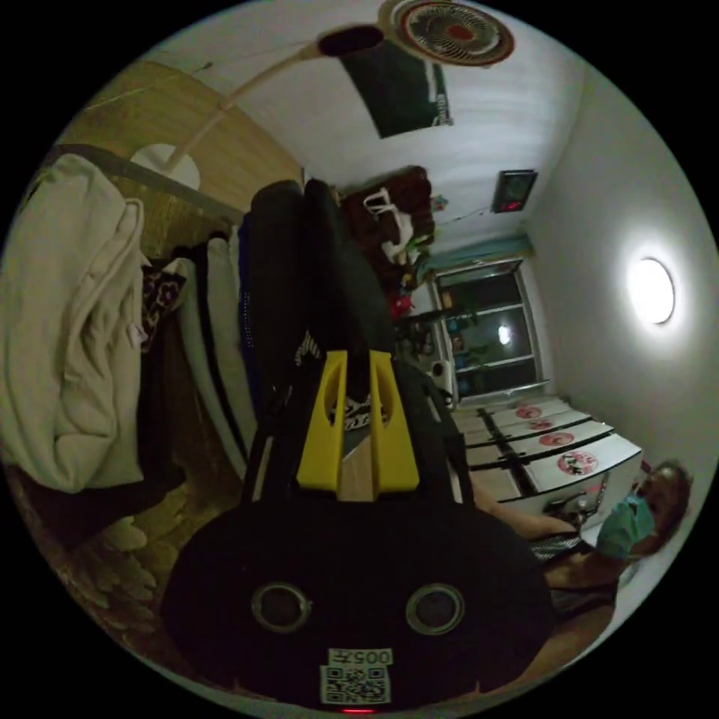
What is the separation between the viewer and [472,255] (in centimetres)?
446.1

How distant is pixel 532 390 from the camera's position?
15.277 ft

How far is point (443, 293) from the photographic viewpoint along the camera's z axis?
508.1 centimetres

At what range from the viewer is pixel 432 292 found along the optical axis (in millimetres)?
4998
